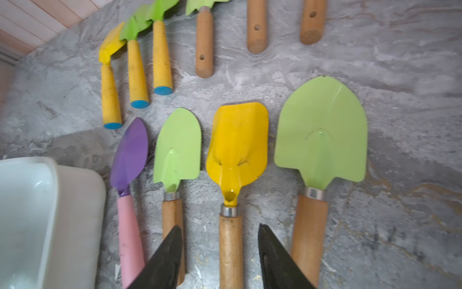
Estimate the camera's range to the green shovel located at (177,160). Approx. 19.7 centimetres.
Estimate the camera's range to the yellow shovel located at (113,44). Approx. 27.7 centimetres.
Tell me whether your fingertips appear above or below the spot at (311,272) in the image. Above.
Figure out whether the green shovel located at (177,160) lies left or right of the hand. Left.
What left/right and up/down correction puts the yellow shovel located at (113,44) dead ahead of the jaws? Left by 18.9 centimetres, up by 10.5 centimetres.
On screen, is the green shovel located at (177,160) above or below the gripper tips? Above.
